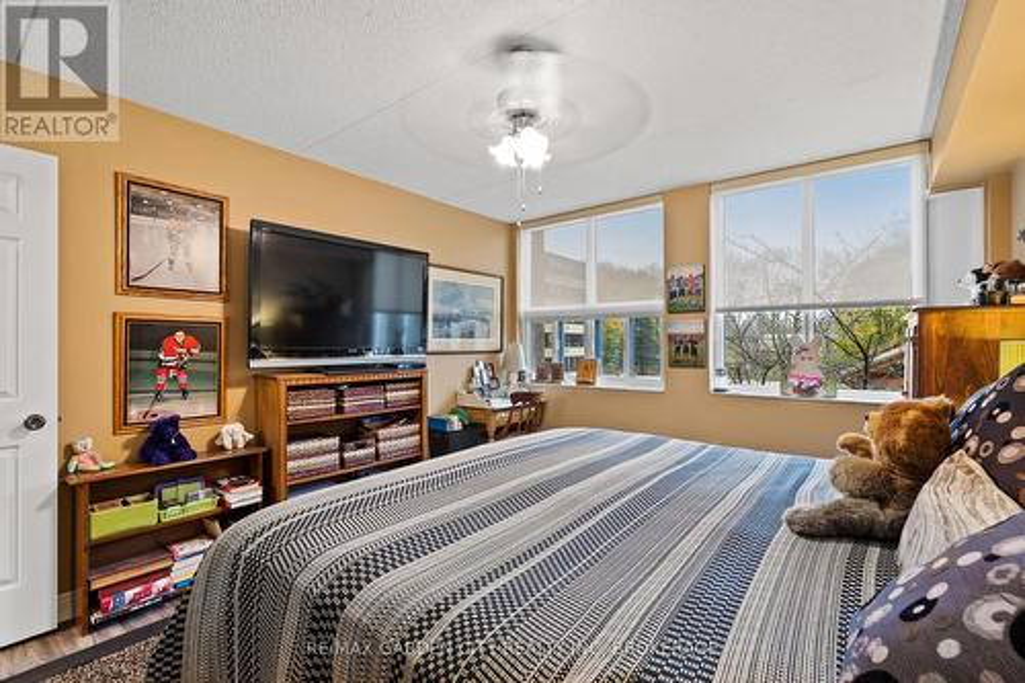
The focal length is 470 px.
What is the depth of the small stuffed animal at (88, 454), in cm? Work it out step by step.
Endpoints: (66, 462), (115, 462)
Physical span ≈ 22.5 cm
Span in the image = 115 − 66 = 49 px
Distance = focal length × physical span ÷ span in the image = 470 × 22.5 ÷ 49 = 215.8 cm
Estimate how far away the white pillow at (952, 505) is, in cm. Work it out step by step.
Endpoints: (900, 575), (1024, 508)
Physical span ≈ 26.6 cm
Span in the image = √((1024 − 900)² + (575 − 508)²) = 141 px
Distance = focal length × physical span ÷ span in the image = 470 × 26.6 ÷ 141 = 88.7 cm
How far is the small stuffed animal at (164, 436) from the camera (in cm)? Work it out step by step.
Endpoints: (138, 454), (197, 454)
Physical span ≈ 29.1 cm
Span in the image = 197 − 138 = 59 px
Distance = focal length × physical span ÷ span in the image = 470 × 29.1 ÷ 59 = 231.8 cm
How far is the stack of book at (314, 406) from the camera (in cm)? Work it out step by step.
Endpoints: (286, 405), (336, 400)
Physical span ≈ 30.0 cm
Span in the image = √((336 − 286)² + (405 − 400)²) = 50 px
Distance = focal length × physical span ÷ span in the image = 470 × 30.0 ÷ 50 = 282.0 cm
